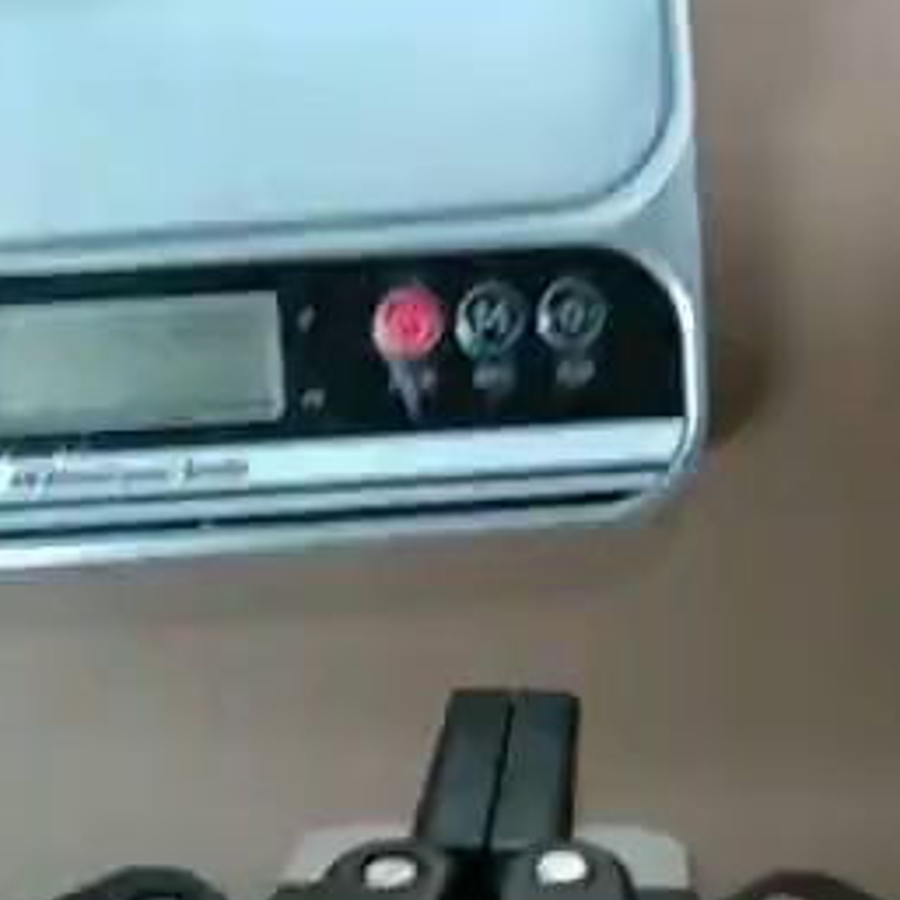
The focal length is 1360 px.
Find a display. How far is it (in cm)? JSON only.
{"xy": [106, 365], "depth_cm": 23.8}
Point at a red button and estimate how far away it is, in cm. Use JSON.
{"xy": [411, 320], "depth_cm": 24.1}
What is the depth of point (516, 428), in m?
0.24
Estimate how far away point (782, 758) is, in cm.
27.4
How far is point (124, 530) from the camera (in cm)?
24.0
